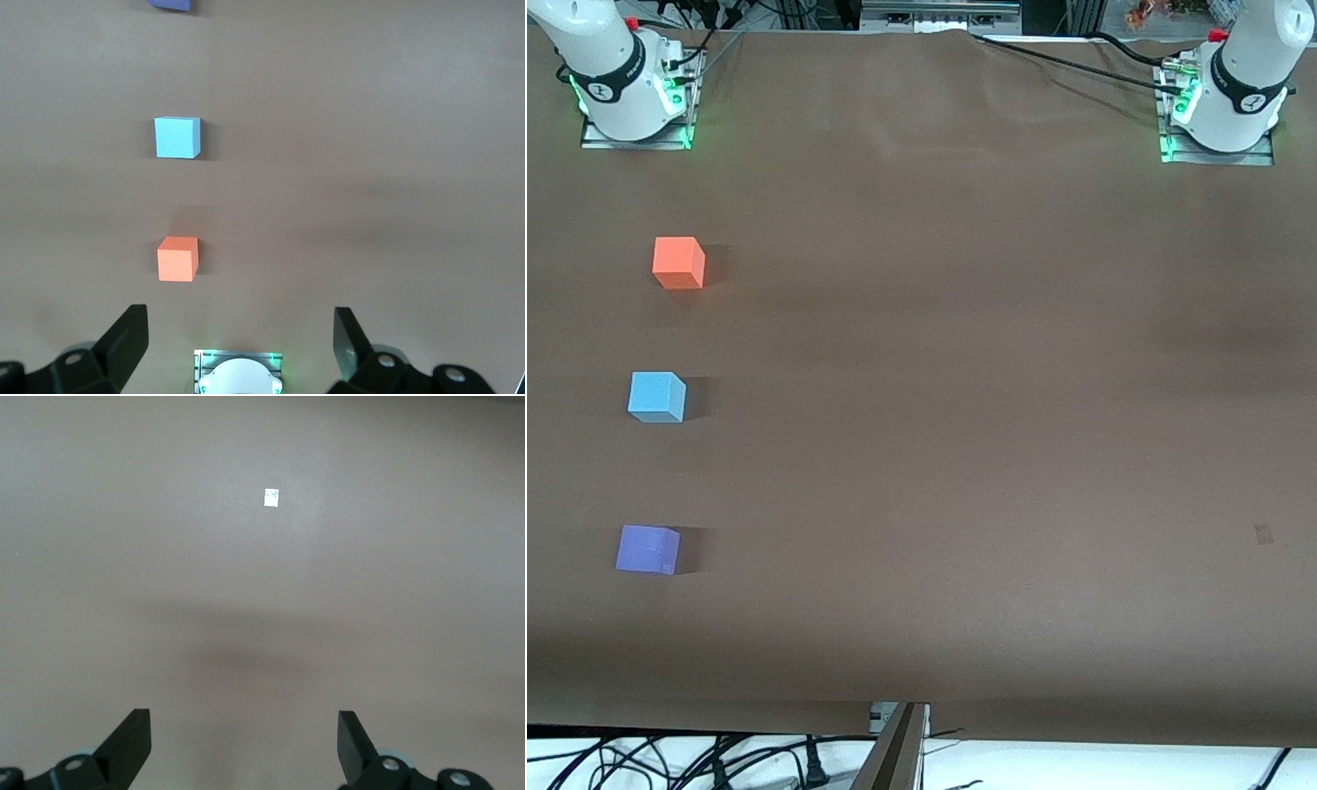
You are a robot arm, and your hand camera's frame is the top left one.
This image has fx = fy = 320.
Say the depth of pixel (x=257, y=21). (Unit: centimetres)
Maybe 50.7 centimetres.

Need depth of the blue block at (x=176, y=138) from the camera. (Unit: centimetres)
Maybe 49.8 centimetres.

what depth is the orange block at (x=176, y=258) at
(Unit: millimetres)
Around 567 millimetres.

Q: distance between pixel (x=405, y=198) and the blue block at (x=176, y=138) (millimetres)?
Best guess: 432 millimetres.

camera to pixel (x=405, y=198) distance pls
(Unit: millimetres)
I'd say 605 millimetres.

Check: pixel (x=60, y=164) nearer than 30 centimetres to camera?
nope

